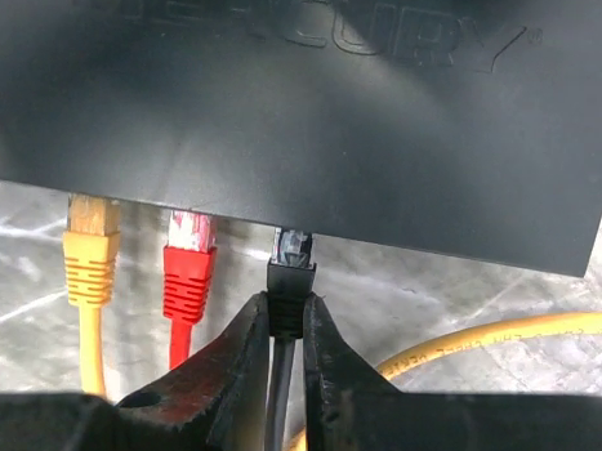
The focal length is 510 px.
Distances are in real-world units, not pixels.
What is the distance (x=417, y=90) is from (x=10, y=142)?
0.095 meters

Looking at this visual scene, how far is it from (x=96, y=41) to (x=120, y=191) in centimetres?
3.4

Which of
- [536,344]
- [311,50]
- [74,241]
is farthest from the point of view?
[536,344]

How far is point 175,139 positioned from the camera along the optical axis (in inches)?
4.69

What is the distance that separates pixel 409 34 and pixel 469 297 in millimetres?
86

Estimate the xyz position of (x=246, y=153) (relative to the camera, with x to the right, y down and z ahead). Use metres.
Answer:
(-0.013, -0.017, 0.120)

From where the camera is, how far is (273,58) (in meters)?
0.115

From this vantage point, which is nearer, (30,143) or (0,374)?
(30,143)

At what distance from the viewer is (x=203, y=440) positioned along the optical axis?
0.055m

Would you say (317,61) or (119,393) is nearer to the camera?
(317,61)

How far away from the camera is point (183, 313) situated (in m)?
0.149

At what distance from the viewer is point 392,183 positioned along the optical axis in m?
0.121

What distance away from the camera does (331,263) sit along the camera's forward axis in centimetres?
16.1

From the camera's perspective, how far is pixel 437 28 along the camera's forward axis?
0.113 metres

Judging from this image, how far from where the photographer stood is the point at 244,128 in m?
0.118

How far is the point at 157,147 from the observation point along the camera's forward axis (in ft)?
0.392

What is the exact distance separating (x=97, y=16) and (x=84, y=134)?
2.6 cm

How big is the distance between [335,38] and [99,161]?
6.2 centimetres

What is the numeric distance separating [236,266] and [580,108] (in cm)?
10.5

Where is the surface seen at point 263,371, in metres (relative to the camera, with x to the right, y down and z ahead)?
(-0.008, 0.033, 0.113)

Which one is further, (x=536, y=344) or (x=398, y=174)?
(x=536, y=344)

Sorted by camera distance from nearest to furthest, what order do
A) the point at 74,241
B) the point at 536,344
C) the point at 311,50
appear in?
the point at 311,50, the point at 74,241, the point at 536,344

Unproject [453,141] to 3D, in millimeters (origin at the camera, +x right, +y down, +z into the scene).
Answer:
(35, -20, 118)
